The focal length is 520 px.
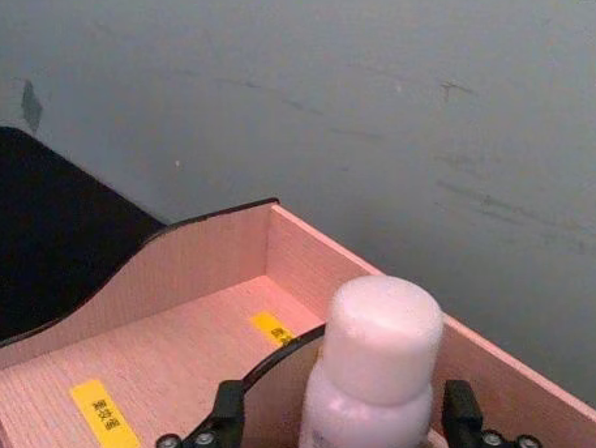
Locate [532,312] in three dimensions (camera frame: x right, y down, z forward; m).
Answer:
(0.143, 0.054, 0.306)

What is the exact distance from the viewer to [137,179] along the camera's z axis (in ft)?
1.951

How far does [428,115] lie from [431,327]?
0.199 meters

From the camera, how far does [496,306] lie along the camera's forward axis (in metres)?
0.322

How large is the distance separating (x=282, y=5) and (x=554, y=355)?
0.297 m

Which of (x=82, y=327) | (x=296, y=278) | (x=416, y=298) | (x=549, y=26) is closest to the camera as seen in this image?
(x=416, y=298)

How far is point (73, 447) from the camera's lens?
0.224 meters

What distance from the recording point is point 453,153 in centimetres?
31.1

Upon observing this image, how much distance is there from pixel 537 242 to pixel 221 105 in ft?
0.931

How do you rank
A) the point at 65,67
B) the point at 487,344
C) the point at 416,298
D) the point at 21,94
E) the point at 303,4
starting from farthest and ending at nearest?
1. the point at 21,94
2. the point at 65,67
3. the point at 303,4
4. the point at 487,344
5. the point at 416,298

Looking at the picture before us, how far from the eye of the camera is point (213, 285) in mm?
329

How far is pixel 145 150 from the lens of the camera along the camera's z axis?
0.561 meters

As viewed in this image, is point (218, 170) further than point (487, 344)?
Yes

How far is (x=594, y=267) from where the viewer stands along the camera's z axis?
272 mm

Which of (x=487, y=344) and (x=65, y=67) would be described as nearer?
(x=487, y=344)

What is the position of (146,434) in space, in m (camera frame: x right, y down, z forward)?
(-0.069, 0.096, 0.233)

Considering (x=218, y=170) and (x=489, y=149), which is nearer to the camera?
(x=489, y=149)

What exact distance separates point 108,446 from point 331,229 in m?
0.228

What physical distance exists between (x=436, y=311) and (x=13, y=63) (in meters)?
0.768

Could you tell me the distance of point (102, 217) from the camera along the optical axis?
574mm

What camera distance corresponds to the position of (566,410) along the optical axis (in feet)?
0.656

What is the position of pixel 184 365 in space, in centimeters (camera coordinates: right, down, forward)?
(-6.0, 7.5, 27.4)

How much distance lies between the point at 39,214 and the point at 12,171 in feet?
0.424
